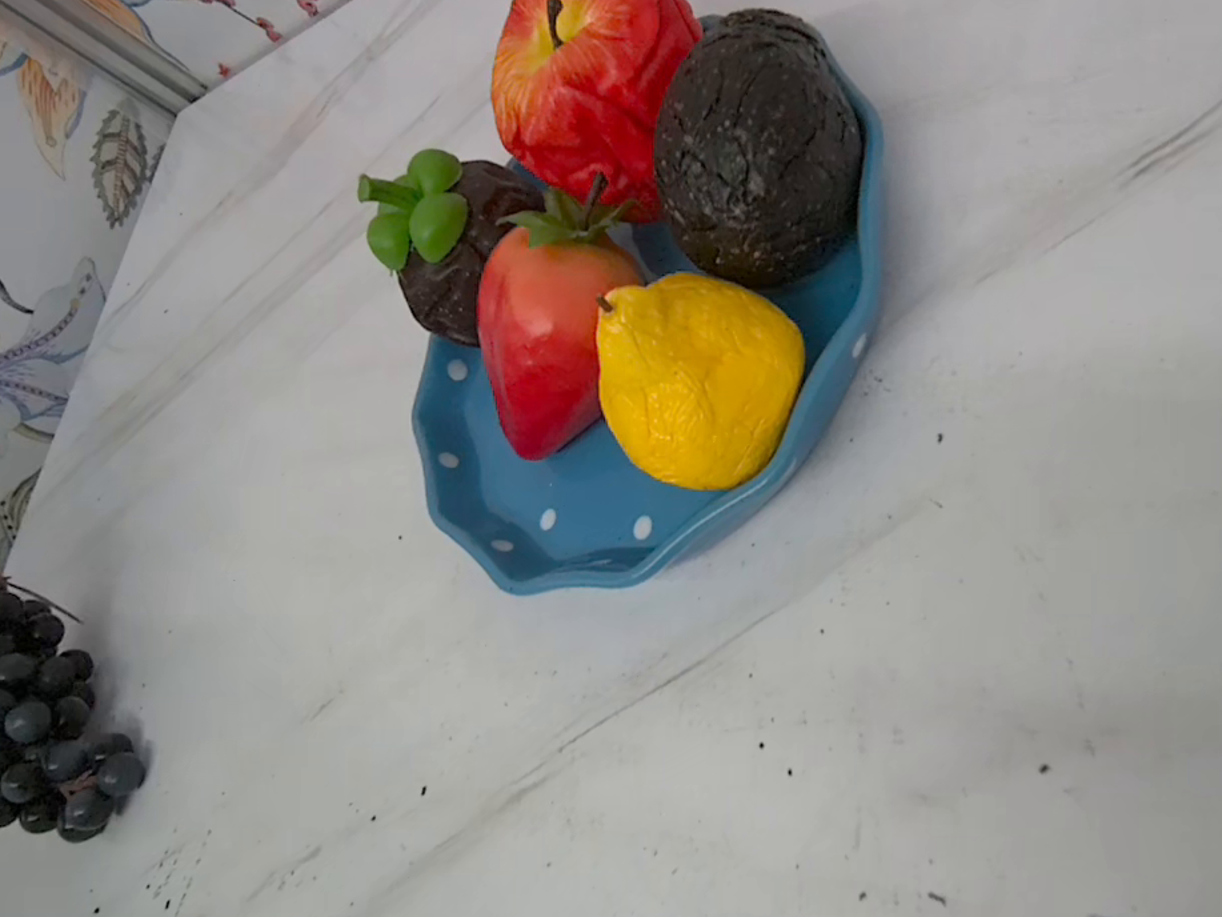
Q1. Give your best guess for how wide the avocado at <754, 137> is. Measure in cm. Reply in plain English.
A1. The width of the avocado at <754, 137> is 6 centimetres.

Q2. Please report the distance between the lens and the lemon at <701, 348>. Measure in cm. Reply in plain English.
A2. The lemon at <701, 348> lies at roughly 23 centimetres from the camera.

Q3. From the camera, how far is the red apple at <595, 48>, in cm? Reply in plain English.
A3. The red apple at <595, 48> is at a depth of 26 centimetres.

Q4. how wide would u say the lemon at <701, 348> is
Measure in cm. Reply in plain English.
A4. Measured across, the lemon at <701, 348> comes to 5 centimetres.

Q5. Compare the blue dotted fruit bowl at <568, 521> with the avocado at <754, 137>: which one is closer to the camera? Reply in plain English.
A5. Of the blue dotted fruit bowl at <568, 521> and the avocado at <754, 137>, the shallower in depth is the avocado.

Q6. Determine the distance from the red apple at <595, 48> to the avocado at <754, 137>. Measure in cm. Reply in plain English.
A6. The red apple at <595, 48> and the avocado at <754, 137> are 7 centimetres apart.

